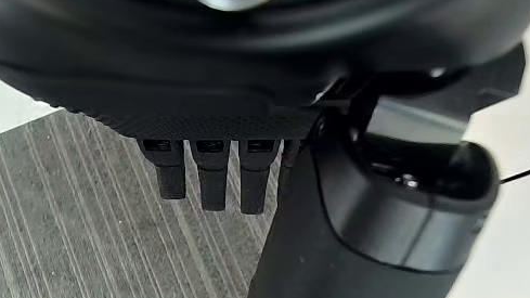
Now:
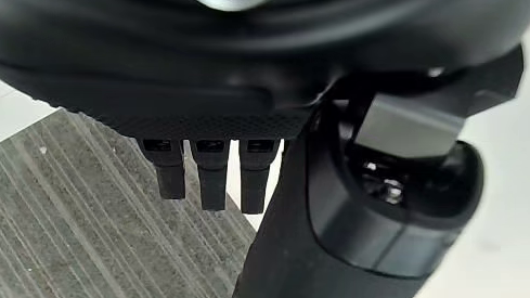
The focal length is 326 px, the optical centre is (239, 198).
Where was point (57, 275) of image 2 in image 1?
[144, 234]
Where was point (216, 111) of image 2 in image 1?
on the gripper
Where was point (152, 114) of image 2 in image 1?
on the gripper
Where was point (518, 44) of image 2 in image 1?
on the gripper
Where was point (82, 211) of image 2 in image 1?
hidden
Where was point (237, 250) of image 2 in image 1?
hidden
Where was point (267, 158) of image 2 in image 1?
on the gripper
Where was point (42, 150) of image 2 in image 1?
hidden
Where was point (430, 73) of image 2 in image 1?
on the gripper
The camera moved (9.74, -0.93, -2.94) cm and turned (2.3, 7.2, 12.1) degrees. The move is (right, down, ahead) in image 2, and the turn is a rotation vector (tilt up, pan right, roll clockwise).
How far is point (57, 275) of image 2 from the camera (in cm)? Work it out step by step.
In image 1: (144, 234)
Lens distortion: small
Without the rotation = (144, 234) rotated by (-2.3, -7.2, -12.1) degrees = (109, 274)
Disparity in x = 109 - 57 = 52 px
Pixels from centre = 109 - 239 = -130 px
Depth = (focal length * move right - pixels from centre * move ahead) / disparity = (326 * 9.74 - (-130) * (-2.94)) / 52 = (3175.24 - 382.2) / 52 = 2793.04 / 52 = 53.7 cm
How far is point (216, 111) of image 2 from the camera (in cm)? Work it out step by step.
In image 1: it moves with the camera, so can't triangulate
Depth: about 6.2 cm
